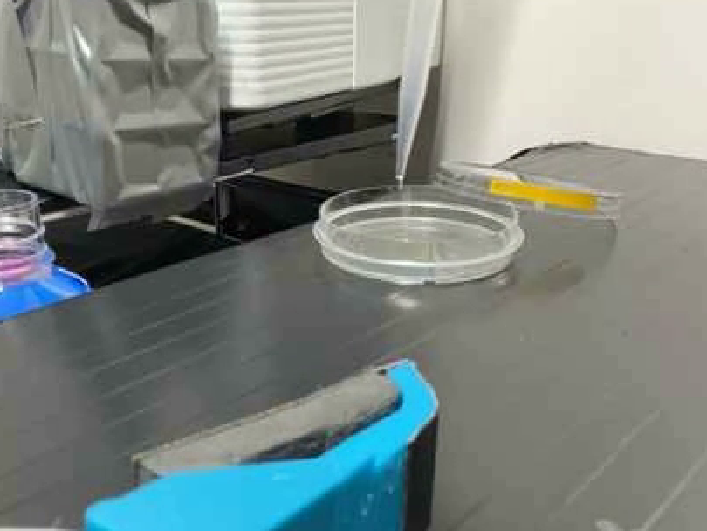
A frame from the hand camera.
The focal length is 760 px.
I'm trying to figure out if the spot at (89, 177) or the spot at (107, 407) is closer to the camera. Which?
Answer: the spot at (107, 407)
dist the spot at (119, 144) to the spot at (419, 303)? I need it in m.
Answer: 0.210 m
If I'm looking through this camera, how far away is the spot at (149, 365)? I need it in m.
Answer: 0.245 m
